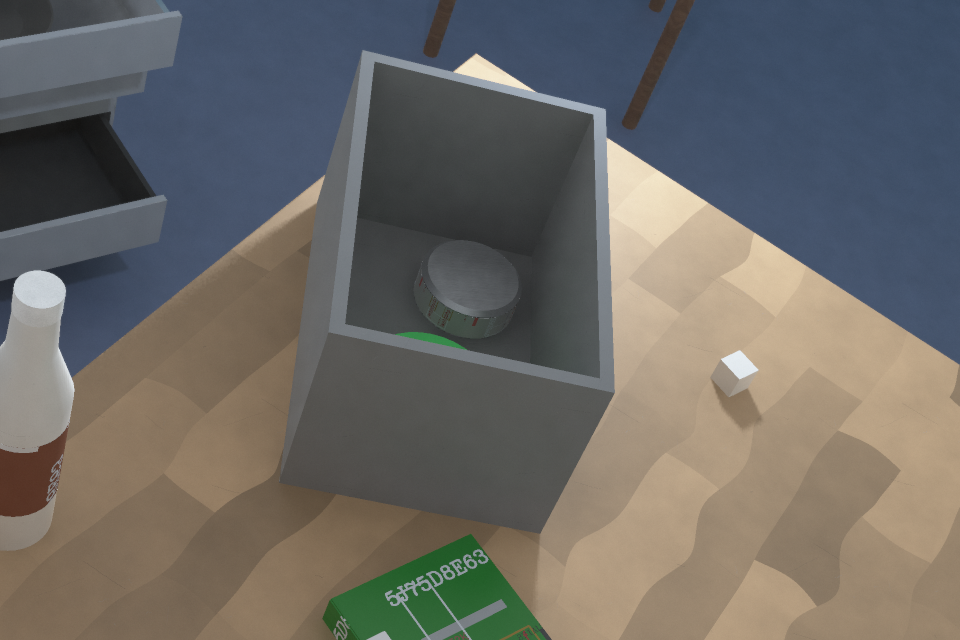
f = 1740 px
In camera coordinates, the bottle located at (32, 410) has a depth of 3.5 ft.
The depth of the block located at (734, 373) is 4.7 ft.
In this photo, of the can located at (467, 289) and the surface at (495, 623), the one closer to the camera is the surface at (495, 623).
The surface at (134, 621) lies at roughly 3.8 ft from the camera.
In this image, the depth of the surface at (303, 434) is roughly 4.0 ft.
